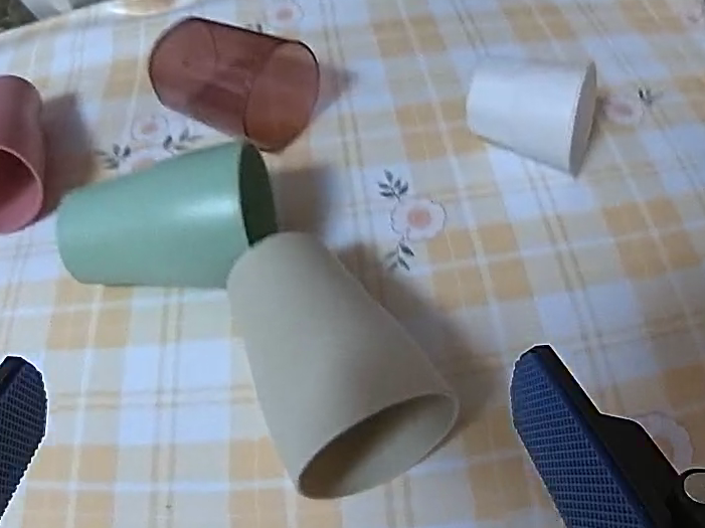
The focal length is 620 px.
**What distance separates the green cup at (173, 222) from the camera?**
28.9 centimetres

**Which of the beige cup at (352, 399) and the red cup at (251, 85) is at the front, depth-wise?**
the beige cup

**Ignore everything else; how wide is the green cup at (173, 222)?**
6.1 centimetres

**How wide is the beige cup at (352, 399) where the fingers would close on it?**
6.3 centimetres

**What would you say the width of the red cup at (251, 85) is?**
6.3 centimetres

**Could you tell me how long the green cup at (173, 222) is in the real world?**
11.6 centimetres

